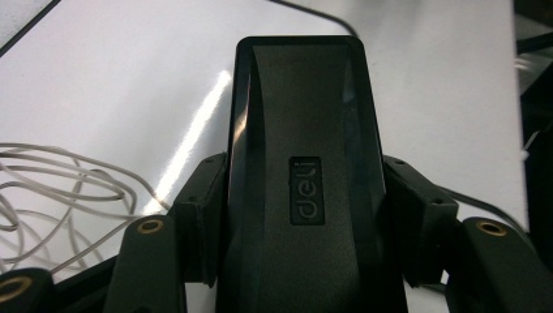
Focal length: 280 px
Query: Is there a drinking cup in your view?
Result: No, there's no cup.
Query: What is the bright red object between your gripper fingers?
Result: It's black, not red.
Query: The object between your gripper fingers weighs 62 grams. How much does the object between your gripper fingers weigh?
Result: It weighs 62 grams.
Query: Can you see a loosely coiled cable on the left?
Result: Yes, a loosely coiled pale cable lies on the left.
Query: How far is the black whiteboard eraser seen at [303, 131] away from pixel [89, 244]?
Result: 88 millimetres.
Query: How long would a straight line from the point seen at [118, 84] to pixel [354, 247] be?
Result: 125 millimetres.
